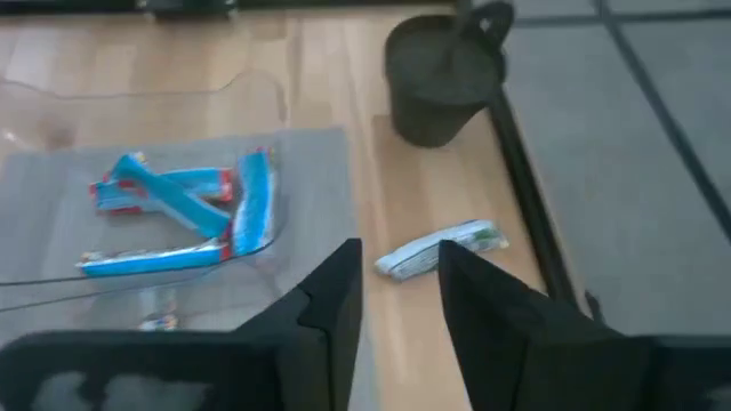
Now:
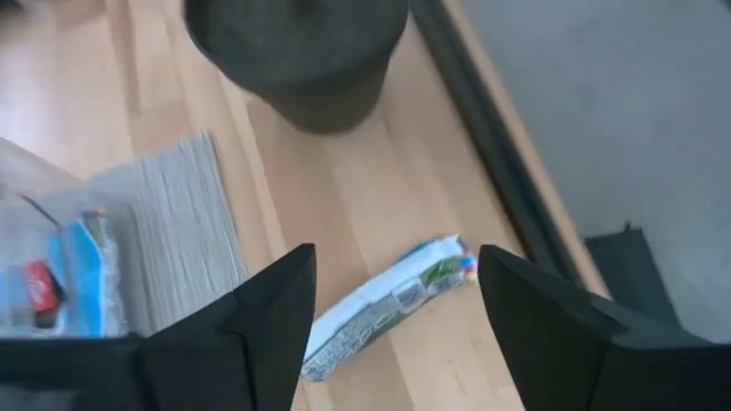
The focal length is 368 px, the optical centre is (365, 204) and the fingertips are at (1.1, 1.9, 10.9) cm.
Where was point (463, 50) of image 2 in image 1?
[514, 128]
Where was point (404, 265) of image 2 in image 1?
[462, 227]
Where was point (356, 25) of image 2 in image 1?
[471, 88]
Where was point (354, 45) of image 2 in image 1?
[468, 95]
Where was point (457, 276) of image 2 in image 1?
[493, 241]
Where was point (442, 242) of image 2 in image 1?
[485, 221]
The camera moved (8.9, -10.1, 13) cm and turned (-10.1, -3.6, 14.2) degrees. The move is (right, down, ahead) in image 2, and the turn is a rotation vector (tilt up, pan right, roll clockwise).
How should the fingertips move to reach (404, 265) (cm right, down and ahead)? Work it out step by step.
Match in image 1: (462, 227)
Lens distortion: small
Without the rotation = (462, 227) rotated by (10.1, 3.6, -14.2) degrees = (483, 134)
Shift in y = 134 - 265 = -131 px
Pixels from centre = 134 - 204 = -70 px
Depth = (focal length * move down - pixels from centre * move ahead) / shift = (368 * (-10.1) - (-70) * 13) / (-131) = (-3716.8 - (-910)) / (-131) = -2806.8 / (-131) = 21.4 cm
Right of the camera = (x - centre x) * depth / focal length = (404 - 365) * 21.4 / 368 = 2.3 cm
Down from the camera = (y - centre y) * depth / focal length = (265 - 204) * 21.4 / 368 = 3.5 cm
Offset = (right, down, depth) - fingertips = (2.3, 3.5, 21.4) - (1.1, 1.9, 10.9) = (1.2, 1.6, 10.5) cm
Between the fingers? no
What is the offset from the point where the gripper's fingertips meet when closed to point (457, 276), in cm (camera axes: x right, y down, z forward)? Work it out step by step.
Match in image 1: (493, 241)
Lens distortion: small
Without the rotation = (493, 241) rotated by (10.1, 3.6, -14.2) degrees = (517, 140)
Shift in y = 140 - 276 = -136 px
Pixels from centre = 140 - 204 = -64 px
Depth = (focal length * move down - pixels from centre * move ahead) / shift = (368 * (-10.1) - (-64) * 13) / (-136) = (-3716.8 - (-832)) / (-136) = -2884.8 / (-136) = 21.2 cm
Right of the camera = (x - centre x) * depth / focal length = (457 - 365) * 21.2 / 368 = 5.3 cm
Down from the camera = (y - centre y) * depth / focal length = (276 - 204) * 21.2 / 368 = 4.1 cm
Offset = (right, down, depth) - fingertips = (5.3, 4.1, 21.2) - (1.1, 1.9, 10.9) = (4.2, 2.2, 10.3) cm
Between the fingers? no
